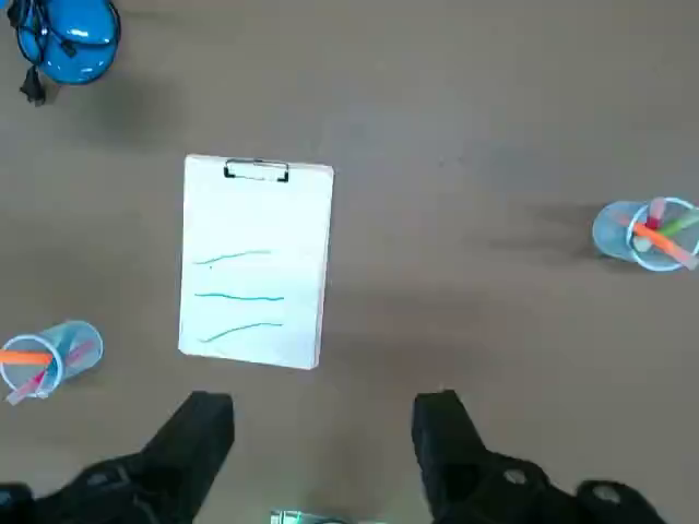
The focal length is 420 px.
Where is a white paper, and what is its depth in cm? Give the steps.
Position in the image: (256, 234)
Edges: (244, 359), (258, 180)
Size in the image = sqrt((258 - 244)**2 + (359 - 180)**2) = 180 px
Physical size ~ 27.8 cm
Distance from the camera = focal length * physical size / size in the image = 420 * 27.8 / 180 = 64.9 cm
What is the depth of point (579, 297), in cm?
61.9
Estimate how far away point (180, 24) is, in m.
0.593
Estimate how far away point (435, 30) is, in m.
0.574
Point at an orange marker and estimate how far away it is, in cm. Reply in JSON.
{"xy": [8, 357], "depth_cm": 56.2}
